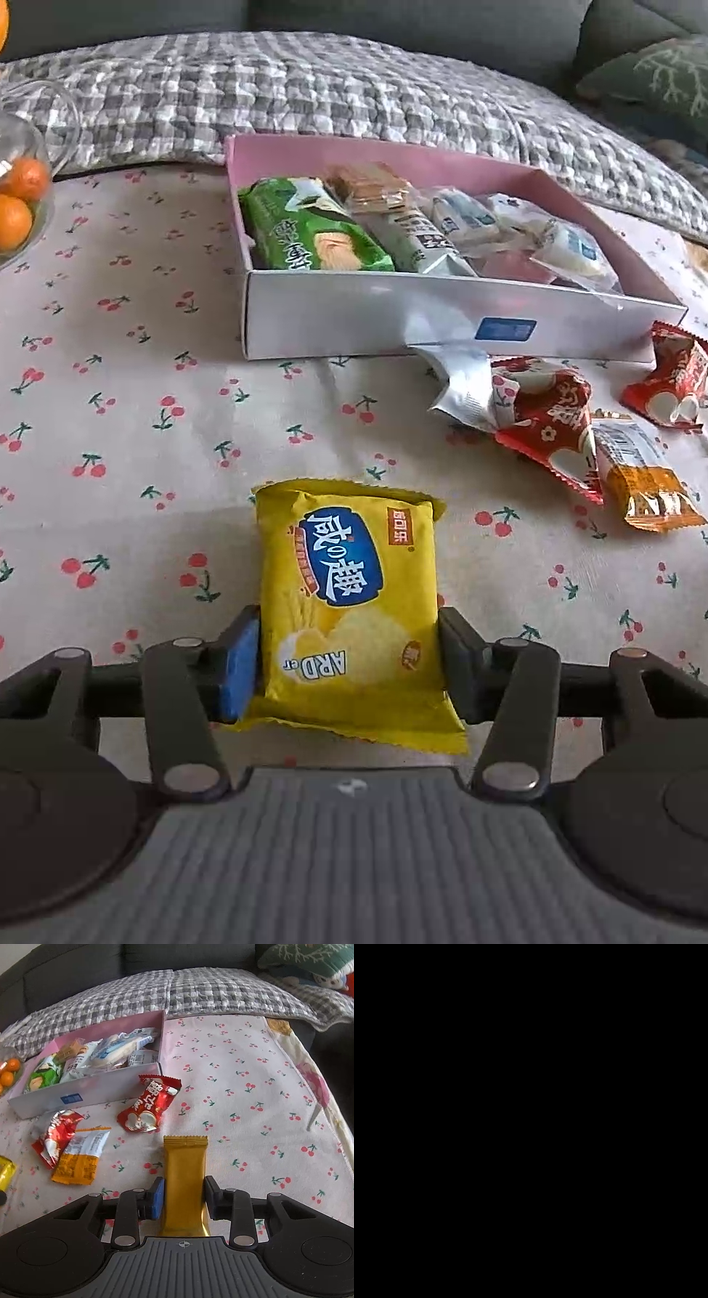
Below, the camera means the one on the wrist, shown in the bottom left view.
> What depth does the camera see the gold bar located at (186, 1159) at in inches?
5
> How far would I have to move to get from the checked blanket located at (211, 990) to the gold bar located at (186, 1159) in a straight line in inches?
15
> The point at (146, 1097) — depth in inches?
8
